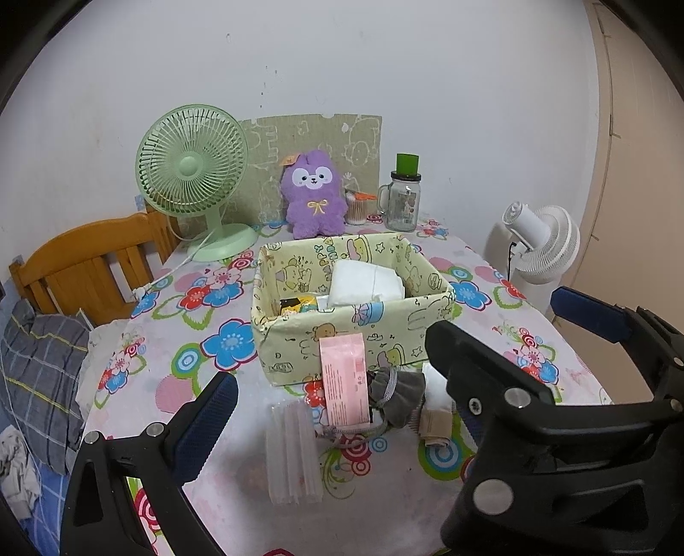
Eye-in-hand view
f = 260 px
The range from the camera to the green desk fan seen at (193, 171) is 13.7 inches.
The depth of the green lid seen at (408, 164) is 20.5 inches.
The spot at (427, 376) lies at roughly 10.3 inches from the camera.
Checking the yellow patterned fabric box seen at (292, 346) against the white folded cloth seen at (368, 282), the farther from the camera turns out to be the white folded cloth.
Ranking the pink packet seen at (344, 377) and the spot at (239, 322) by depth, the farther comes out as the spot at (239, 322).
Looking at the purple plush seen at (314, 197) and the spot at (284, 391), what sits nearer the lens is the spot at (284, 391).
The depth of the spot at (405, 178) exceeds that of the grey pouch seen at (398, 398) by 12.0 inches.
